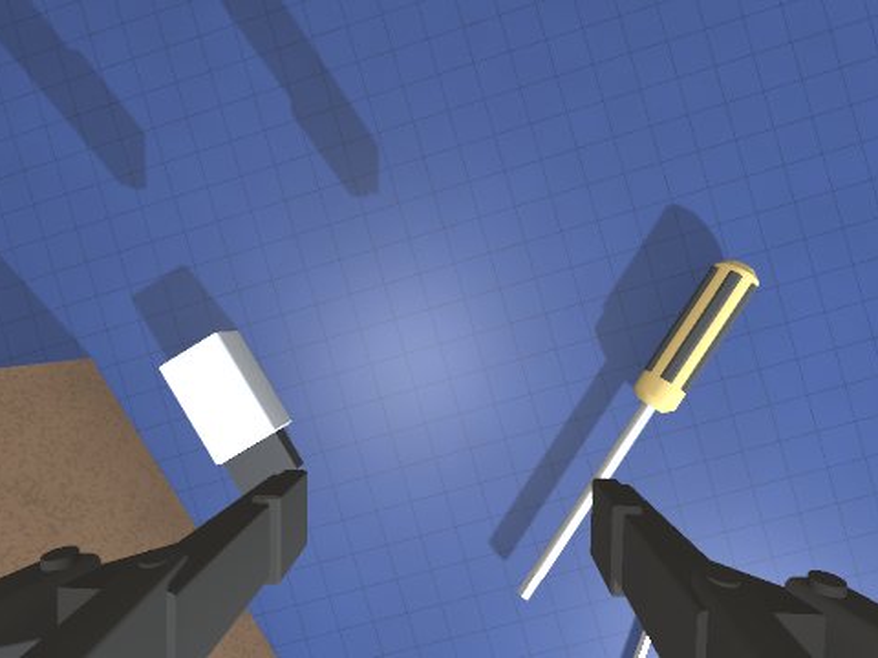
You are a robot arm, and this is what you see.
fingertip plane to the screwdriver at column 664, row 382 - 48 millimetres
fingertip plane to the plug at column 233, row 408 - 50 millimetres
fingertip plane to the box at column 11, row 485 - 15 millimetres
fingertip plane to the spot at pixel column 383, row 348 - 65 millimetres
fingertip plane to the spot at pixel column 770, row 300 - 63 millimetres
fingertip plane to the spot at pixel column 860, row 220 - 62 millimetres
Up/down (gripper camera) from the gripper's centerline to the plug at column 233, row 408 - up
